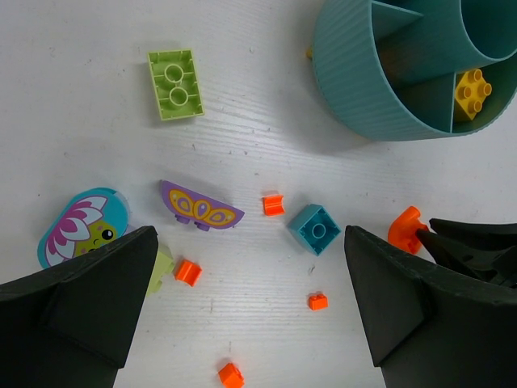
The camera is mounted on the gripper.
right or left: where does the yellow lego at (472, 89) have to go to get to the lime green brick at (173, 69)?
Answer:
left
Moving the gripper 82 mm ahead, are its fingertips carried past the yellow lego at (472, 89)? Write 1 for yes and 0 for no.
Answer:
0
